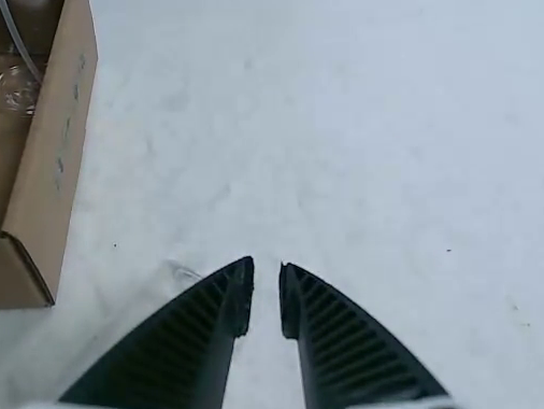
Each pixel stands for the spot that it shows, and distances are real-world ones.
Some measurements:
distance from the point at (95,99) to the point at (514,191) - 221 mm
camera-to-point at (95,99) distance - 252 mm
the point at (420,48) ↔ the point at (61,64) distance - 206 mm
